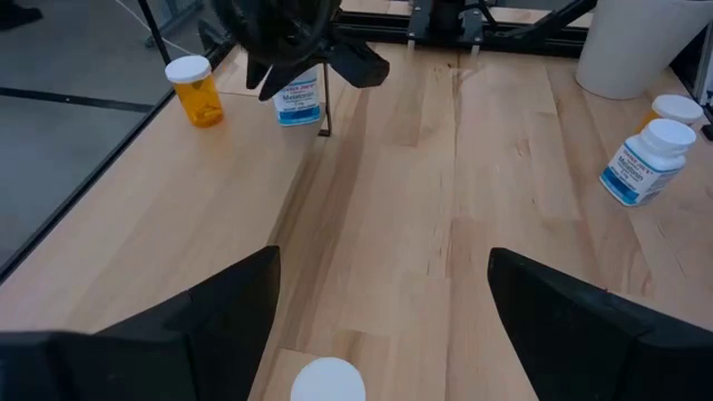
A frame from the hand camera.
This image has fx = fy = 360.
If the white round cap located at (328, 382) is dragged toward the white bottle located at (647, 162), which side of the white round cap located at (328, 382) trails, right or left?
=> left
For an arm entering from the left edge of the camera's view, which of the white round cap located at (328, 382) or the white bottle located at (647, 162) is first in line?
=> the white round cap
